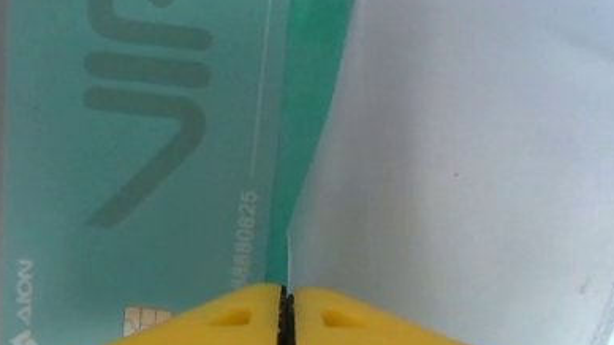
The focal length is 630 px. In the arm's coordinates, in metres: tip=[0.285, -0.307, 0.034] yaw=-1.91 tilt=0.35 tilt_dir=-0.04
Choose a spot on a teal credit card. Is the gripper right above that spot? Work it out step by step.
Teal credit card: at (176, 24)
Going straight down, the gripper lands at: (301, 262)
Error right in the image: about -0.023 m
Error up in the image: about 0.043 m
Image right, in the arm's axes = (cos(yaw), sin(yaw)) = (cos(-1.91), sin(-1.91)) = (-0.333, -0.943)
Image up, in the arm's axes = (-sin(yaw), cos(yaw)) = (0.943, -0.333)
Move = error right * image right + error up * image up = -0.023 * (-0.333, -0.943) + 0.043 * (0.943, -0.333) = (0.048, 0.007) m
New position = tip + move = (0.285, -0.307) + (0.048, 0.007) = (0.333, -0.300) m
Length of the move = sqrt(0.048^2 + 0.007^2) = 0.049 m
Lined up (within 0.02 m)? 0.049 >= 0.02, so no
